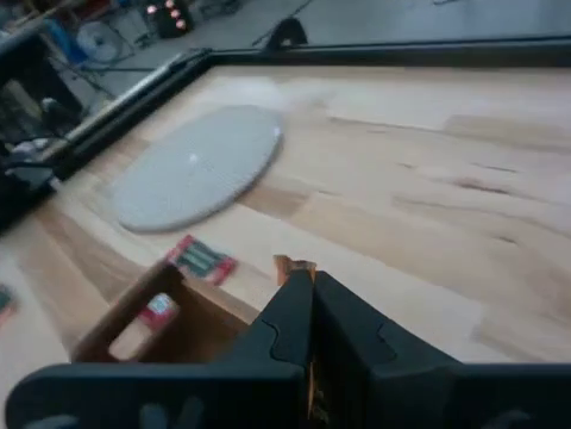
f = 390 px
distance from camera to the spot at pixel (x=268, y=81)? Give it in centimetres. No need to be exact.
50
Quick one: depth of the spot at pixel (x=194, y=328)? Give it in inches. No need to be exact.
9
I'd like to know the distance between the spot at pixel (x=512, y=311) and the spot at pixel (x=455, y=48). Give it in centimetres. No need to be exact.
26
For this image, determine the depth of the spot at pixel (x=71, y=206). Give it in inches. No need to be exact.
18
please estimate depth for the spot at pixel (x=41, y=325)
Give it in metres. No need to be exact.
0.31
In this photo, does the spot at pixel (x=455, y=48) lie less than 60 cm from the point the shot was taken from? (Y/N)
Y
